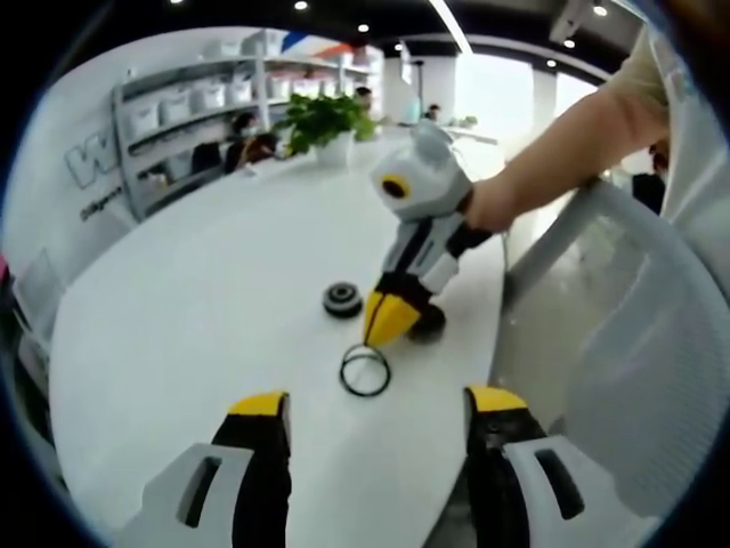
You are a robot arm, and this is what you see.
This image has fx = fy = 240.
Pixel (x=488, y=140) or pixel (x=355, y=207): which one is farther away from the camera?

pixel (x=488, y=140)

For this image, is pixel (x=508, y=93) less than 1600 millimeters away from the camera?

no

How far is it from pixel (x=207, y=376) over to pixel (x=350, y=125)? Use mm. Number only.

807

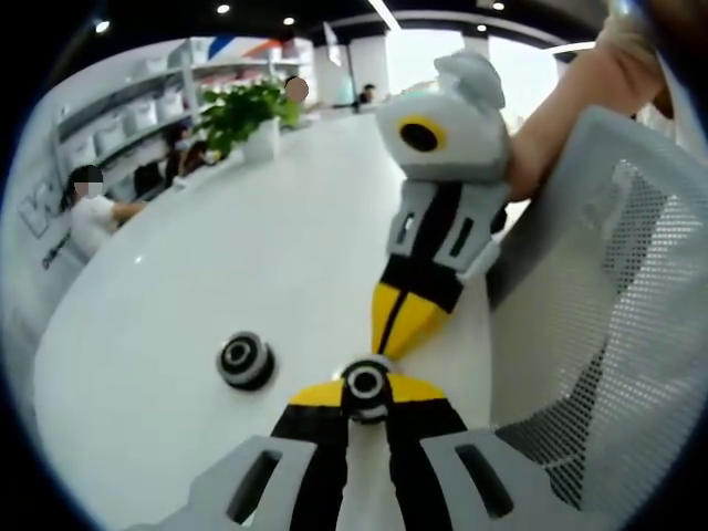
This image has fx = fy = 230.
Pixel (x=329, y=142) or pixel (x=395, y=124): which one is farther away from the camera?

pixel (x=329, y=142)

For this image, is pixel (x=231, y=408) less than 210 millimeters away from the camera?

yes

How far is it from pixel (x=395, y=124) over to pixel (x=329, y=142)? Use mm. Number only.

713

